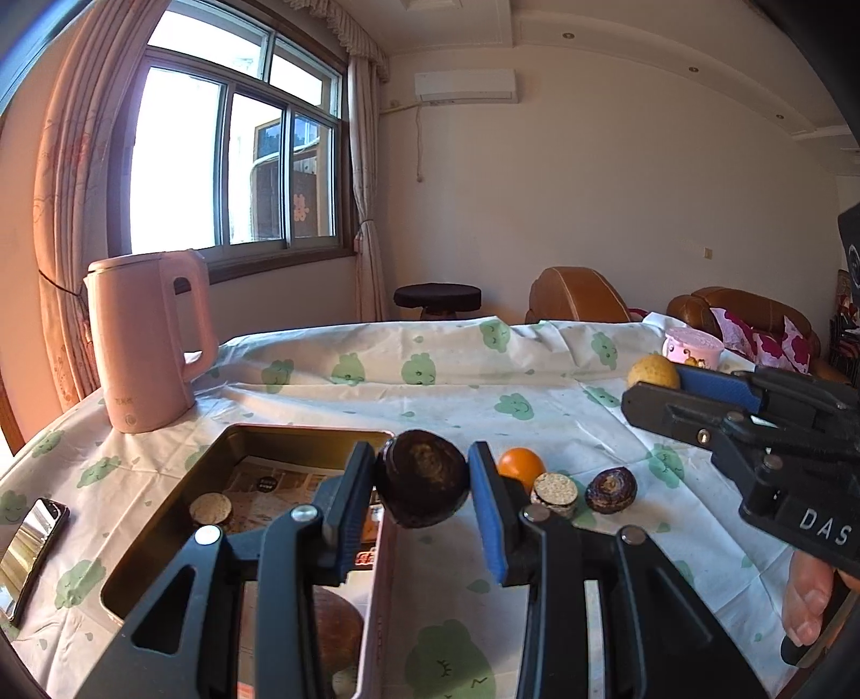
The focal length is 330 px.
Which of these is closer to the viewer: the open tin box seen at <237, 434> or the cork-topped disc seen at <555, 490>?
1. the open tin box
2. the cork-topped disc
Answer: 2
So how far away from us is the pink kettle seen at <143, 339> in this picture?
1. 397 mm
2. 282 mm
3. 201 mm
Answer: 2
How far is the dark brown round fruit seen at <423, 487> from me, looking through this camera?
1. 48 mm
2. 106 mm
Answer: 2
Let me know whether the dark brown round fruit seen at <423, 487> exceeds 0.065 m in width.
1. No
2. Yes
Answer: 1
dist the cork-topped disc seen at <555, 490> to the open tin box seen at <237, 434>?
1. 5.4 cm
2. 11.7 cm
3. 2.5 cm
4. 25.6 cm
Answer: 4
